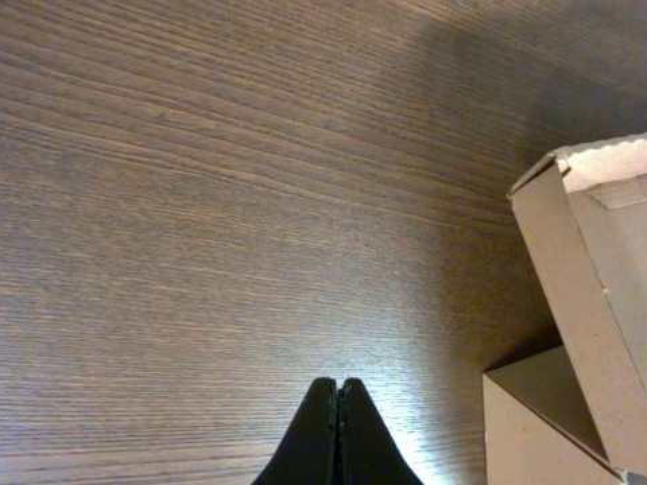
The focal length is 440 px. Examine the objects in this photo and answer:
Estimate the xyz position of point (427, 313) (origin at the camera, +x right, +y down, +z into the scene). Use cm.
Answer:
(6.3, 4.2, 26.0)

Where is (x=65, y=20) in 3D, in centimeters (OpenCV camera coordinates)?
(-10.4, -9.0, 18.1)

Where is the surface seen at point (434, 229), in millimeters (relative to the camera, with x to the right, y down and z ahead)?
(64, -7, 250)

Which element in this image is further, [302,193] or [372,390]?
[372,390]

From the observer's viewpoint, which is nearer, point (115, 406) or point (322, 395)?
point (322, 395)

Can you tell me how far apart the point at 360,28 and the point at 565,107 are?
0.458ft

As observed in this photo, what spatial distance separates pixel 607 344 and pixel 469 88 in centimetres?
14.8

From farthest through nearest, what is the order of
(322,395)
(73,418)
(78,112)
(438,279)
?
(438,279) > (73,418) > (78,112) > (322,395)

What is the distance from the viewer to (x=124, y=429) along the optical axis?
0.221 meters

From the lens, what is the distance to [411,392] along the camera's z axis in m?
0.269

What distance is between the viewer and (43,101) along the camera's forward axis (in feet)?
0.604

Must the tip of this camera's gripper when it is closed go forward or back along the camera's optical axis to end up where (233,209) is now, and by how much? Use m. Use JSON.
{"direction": "forward", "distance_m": 0.120}

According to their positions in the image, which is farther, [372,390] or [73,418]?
[372,390]

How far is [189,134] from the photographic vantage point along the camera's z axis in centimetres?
20.3

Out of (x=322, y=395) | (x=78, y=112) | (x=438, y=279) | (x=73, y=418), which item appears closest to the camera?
(x=322, y=395)

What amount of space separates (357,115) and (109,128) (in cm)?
11.6

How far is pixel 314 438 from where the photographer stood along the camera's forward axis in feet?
0.217

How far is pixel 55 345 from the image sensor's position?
0.671 ft

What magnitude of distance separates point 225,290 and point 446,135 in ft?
0.478

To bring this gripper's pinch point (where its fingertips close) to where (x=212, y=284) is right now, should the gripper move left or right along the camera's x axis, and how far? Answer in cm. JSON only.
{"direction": "left", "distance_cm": 5.8}

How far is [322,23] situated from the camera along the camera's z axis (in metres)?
0.210

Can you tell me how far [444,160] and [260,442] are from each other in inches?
7.41

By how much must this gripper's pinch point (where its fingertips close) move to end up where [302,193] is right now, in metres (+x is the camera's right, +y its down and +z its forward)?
(-0.014, -0.059, 0.128)

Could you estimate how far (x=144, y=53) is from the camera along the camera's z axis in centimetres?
19.1

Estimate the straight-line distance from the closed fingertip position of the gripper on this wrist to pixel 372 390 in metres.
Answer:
0.176

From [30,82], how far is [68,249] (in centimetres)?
7.0

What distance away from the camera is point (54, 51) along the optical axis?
0.596 feet
